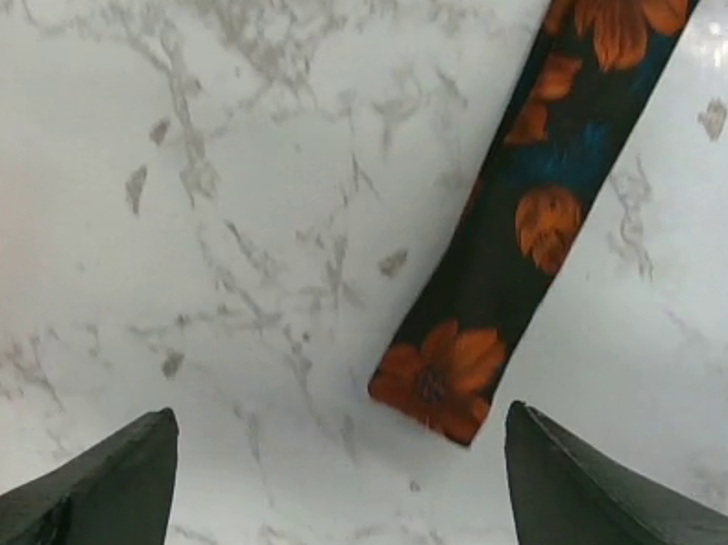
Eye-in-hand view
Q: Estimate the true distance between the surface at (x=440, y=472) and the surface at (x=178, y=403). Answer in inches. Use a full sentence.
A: The surface at (x=440, y=472) and the surface at (x=178, y=403) sit about 3.7 inches from each other.
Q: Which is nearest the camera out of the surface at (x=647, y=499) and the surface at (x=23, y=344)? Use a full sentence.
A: Of the surface at (x=647, y=499) and the surface at (x=23, y=344), the shallower in depth is the surface at (x=647, y=499).
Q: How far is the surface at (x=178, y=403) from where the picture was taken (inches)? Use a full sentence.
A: The z-distance from the camera to the surface at (x=178, y=403) is 9.9 inches.
